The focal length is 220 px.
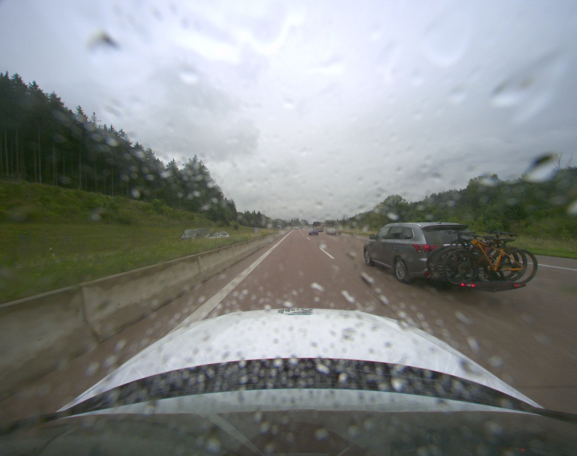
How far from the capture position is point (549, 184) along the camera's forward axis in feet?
152

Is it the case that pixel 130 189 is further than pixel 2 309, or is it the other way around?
pixel 130 189

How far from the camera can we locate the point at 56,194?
3844 centimetres

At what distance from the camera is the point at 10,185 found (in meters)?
34.6

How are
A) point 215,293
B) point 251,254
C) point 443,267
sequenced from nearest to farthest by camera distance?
point 443,267, point 215,293, point 251,254

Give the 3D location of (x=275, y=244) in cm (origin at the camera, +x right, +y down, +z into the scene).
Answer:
(-159, 168, 2039)

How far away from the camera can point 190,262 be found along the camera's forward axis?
19.6 feet

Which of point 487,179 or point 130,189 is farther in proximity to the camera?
point 130,189

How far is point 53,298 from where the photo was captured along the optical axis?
2.62 metres

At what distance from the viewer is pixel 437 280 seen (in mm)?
4480

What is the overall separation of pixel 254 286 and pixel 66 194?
2156 inches

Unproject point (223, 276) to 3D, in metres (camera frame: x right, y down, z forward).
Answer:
(-2.23, 1.59, 6.98)

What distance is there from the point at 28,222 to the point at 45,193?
12.1 meters

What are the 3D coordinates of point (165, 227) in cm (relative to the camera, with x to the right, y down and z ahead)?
(-3074, 12, 5206)

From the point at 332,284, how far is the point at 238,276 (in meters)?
3.00

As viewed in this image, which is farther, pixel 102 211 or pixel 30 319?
pixel 102 211

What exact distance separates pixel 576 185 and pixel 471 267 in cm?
7124

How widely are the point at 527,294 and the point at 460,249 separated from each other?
1.04m

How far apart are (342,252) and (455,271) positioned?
953 cm

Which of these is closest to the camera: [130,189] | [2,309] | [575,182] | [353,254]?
[2,309]

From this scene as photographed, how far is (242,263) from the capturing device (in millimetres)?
9819

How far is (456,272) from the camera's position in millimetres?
3898

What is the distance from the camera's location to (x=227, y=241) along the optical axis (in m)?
9.73
